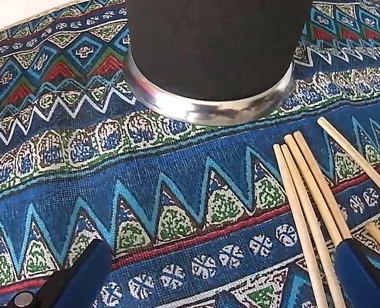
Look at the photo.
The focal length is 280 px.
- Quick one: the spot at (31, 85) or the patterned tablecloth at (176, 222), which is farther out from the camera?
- In this photo, of the patterned tablecloth at (176, 222) and the spot at (31, 85), the more distant one is the spot at (31, 85).
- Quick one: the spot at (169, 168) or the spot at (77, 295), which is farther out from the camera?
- In this photo, of the spot at (77, 295) and the spot at (169, 168), the more distant one is the spot at (169, 168).
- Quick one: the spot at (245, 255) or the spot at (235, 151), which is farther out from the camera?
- In this photo, of the spot at (235, 151) and the spot at (245, 255), the more distant one is the spot at (235, 151).
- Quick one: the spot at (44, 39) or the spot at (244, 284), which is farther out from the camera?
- In this photo, of the spot at (244, 284) and the spot at (44, 39), the more distant one is the spot at (44, 39).
